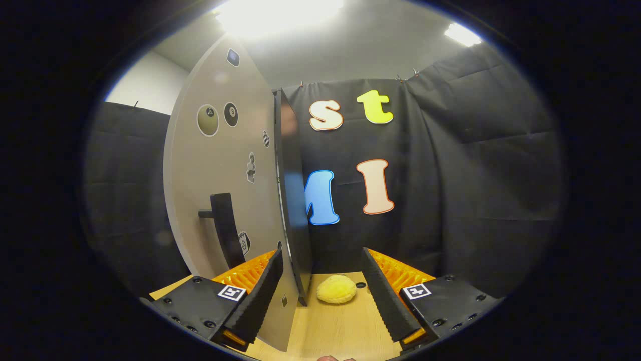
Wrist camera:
Input: What is the depth value of the spot at (374, 247), in inches?
Output: 30.3
Input: I'd like to know the distance between the spot at (429, 247) and the spot at (336, 106). Give it in inches.
Output: 41.0
Input: What's the camera's distance to the spot at (277, 225), in inches?
Output: 15.6
Input: Now find how far the spot at (283, 214) is from the spot at (277, 225). Give it in inches.
Output: 2.1
Input: The spot at (358, 83) and the spot at (374, 247): distance, in inches?
Output: 44.2
Input: More than 50 in between the camera and the spot at (358, 83)? Return a boolean.
Output: false
